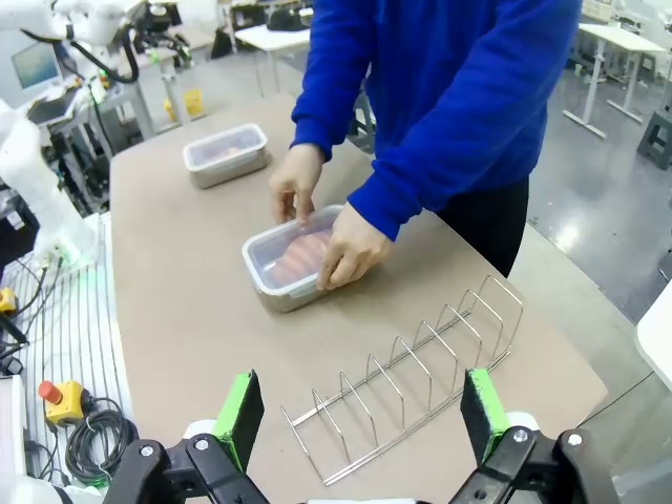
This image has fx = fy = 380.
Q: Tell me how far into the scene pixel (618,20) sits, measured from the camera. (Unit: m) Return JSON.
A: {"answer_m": 2.693}
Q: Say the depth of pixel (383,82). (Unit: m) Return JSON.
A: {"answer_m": 0.642}
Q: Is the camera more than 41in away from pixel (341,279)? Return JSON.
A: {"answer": false}
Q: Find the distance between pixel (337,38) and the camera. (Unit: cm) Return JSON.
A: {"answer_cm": 57.4}
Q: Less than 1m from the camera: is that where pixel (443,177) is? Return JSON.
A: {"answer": true}
